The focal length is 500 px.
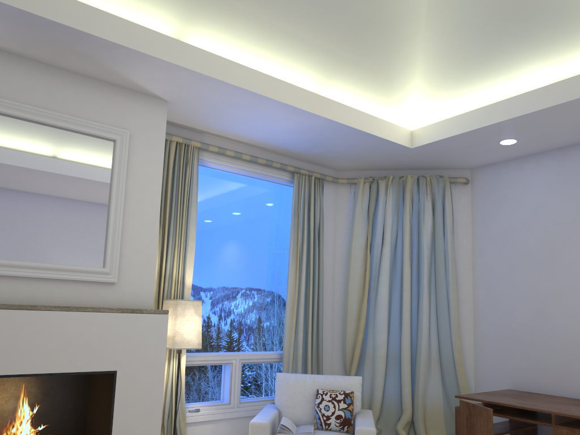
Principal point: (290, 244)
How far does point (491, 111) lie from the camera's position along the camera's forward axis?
3529mm

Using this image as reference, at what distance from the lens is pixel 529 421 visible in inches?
124

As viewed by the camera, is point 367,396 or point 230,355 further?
point 367,396

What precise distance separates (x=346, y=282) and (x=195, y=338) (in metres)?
1.69

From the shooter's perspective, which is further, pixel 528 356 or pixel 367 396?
pixel 367 396

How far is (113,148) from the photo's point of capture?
10.0 ft

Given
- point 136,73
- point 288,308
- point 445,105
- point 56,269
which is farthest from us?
point 288,308

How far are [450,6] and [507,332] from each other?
254 cm

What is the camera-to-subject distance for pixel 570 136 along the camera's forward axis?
370 cm

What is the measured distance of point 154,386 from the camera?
9.78 ft

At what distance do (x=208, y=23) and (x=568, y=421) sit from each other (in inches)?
129

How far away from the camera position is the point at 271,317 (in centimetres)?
423

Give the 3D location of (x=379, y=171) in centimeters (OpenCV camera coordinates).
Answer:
(84, -68, 469)

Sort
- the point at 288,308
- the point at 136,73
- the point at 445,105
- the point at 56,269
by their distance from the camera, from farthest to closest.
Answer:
1. the point at 288,308
2. the point at 445,105
3. the point at 136,73
4. the point at 56,269

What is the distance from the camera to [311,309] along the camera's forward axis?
4.27 meters

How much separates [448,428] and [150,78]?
3.52 m

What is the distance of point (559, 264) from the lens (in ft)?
12.6

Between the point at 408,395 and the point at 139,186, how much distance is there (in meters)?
2.75

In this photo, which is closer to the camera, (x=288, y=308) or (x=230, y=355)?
(x=230, y=355)

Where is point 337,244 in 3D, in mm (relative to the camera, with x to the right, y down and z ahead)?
(444, 0, 4655)

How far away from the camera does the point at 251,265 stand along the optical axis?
4.16 metres

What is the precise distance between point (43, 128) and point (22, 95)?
0.66 feet

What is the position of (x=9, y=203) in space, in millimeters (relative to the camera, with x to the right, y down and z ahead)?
(-1496, -221, 2679)
